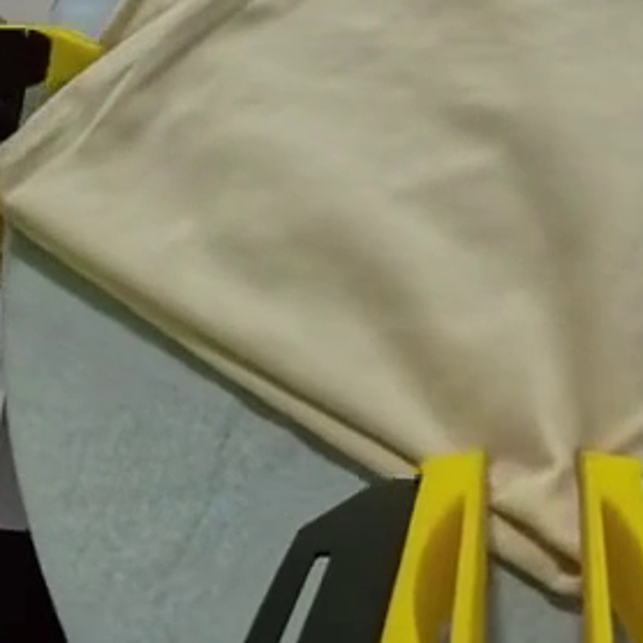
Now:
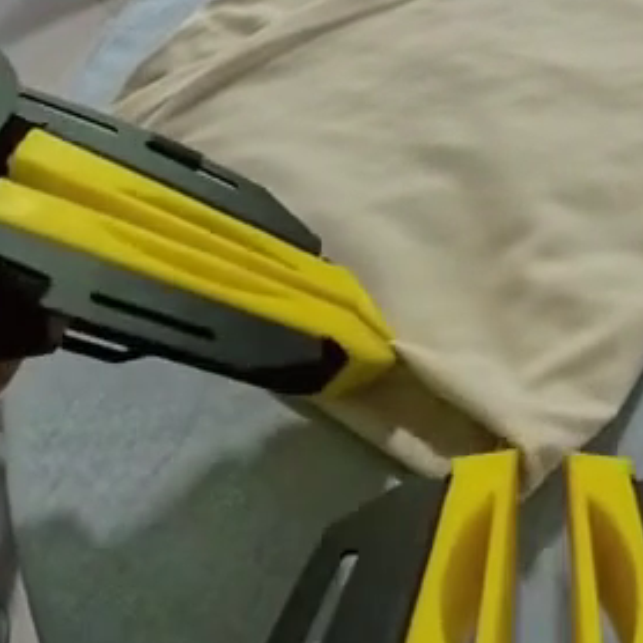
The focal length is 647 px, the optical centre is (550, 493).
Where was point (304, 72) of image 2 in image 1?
[293, 13]
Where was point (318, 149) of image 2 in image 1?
[321, 120]
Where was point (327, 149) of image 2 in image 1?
[332, 119]
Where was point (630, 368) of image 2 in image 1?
out of view
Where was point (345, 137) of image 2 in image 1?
[354, 101]
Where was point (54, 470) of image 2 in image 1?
[80, 534]
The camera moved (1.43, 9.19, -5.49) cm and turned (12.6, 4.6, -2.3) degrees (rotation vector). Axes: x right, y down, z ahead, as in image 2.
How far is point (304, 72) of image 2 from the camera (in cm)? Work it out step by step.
Same point in image 1: (293, 13)
Lens distortion: too large to triangulate
Depth by eye ≈ 38.9 cm
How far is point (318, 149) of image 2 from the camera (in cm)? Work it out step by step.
Same point in image 1: (321, 120)
Lens distortion: too large to triangulate
Depth by eye ≈ 36.7 cm
